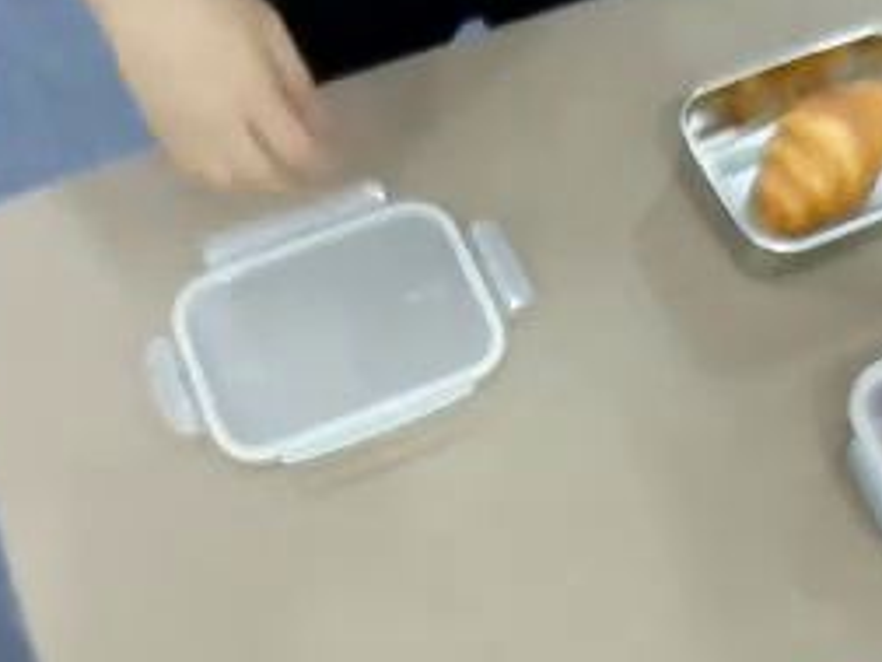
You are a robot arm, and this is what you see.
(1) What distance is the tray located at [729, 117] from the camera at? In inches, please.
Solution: About 31.9 in
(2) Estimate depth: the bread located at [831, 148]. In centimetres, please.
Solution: About 76.6 cm
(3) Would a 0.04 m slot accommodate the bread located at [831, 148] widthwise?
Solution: No
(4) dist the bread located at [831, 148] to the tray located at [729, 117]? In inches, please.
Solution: About 3.0 in
